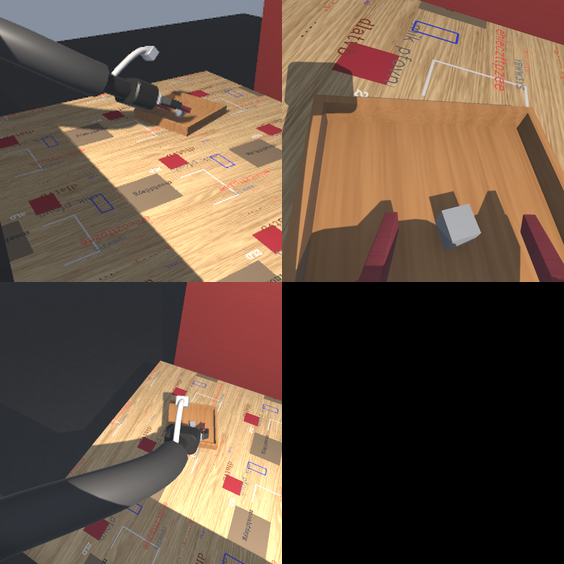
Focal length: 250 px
**Question:** Depth estimate for the tray at (x=424, y=180), please.
**Answer:** 16.8cm

**Question:** Depth comparison between the block at (x=457, y=226) and point (x=381, y=131): which is farther?
**Answer:** point (x=381, y=131)

**Question:** Is point (x=297, y=167) less than 40cm from the camera?
**Answer:** yes

**Question:** Does the camera see point (x=457, y=125) at a greater distance than point (x=335, y=183)?
**Answer:** yes

**Question:** Is point (x=543, y=182) more distant from the camera than 9.1cm?
**Answer:** yes

